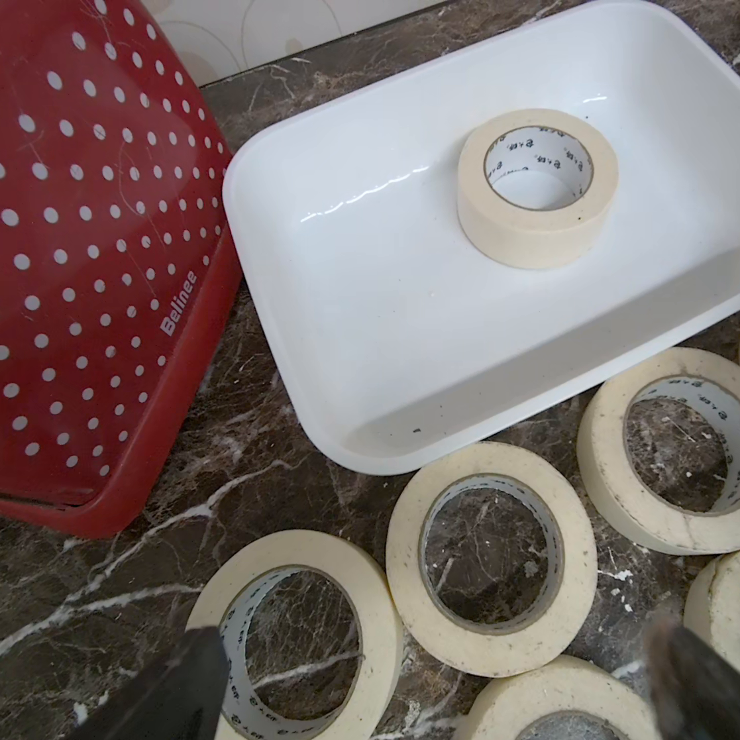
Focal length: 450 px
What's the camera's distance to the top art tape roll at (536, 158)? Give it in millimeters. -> 364 millimeters
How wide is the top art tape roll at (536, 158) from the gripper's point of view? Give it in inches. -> 4.4 inches
